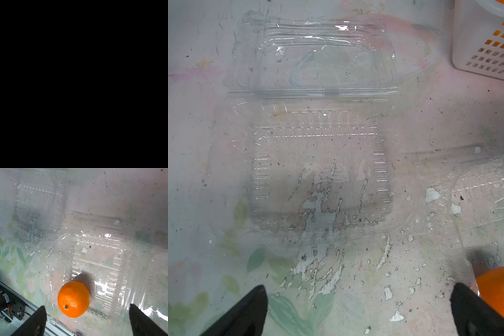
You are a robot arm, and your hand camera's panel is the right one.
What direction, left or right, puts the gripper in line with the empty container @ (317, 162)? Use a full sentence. Relative to the gripper, the empty container @ (317, 162) is on the left.
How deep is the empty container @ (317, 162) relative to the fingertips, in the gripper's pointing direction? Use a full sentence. For the fingertips to be even with the empty container @ (317, 162), the arm must advance 167 mm.
